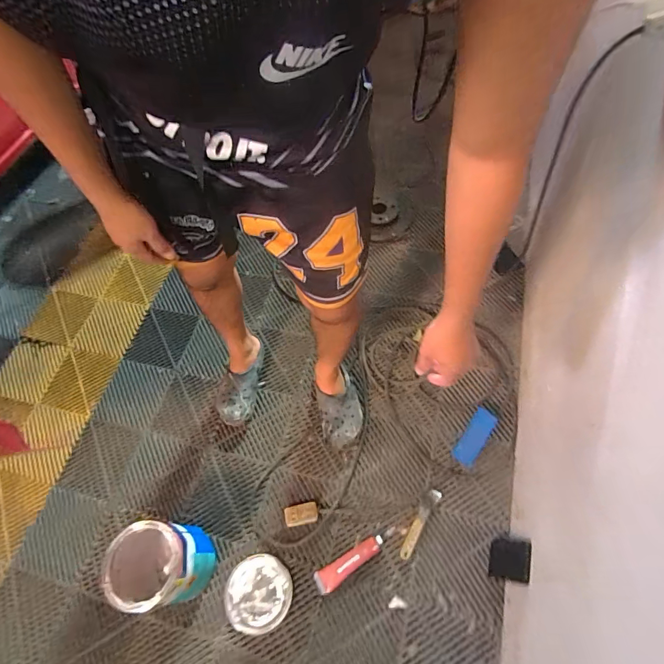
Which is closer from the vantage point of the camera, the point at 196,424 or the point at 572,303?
the point at 572,303

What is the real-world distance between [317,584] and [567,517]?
1.871 ft

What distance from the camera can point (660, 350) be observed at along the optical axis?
1.693 feet

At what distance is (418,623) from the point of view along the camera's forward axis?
0.898m

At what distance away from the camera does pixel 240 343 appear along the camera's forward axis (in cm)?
111.5

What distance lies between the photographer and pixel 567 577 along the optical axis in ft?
2.105

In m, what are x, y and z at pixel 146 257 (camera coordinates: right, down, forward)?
(-0.278, -0.111, 0.631)

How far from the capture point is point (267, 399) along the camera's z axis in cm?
118.8

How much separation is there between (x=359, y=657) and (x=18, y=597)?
80.4 centimetres

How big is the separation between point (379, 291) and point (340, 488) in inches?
24.28

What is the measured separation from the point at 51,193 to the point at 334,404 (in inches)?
53.65

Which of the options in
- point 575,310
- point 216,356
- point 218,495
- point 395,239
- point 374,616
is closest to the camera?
point 575,310

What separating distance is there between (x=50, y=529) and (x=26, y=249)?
980 millimetres

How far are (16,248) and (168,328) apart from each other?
0.691 meters

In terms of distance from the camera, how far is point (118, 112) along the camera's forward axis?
0.479 metres

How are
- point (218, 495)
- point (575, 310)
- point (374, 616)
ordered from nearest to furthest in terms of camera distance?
point (575, 310) → point (374, 616) → point (218, 495)

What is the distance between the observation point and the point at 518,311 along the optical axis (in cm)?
123.2

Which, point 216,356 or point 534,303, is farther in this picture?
point 216,356

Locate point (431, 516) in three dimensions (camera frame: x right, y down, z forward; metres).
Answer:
(0.238, 0.439, 1.001)

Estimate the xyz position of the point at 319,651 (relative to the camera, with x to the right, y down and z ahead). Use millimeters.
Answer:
(-26, 679, 892)

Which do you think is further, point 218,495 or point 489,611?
point 218,495

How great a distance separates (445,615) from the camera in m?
0.897

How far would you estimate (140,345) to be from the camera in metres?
1.316
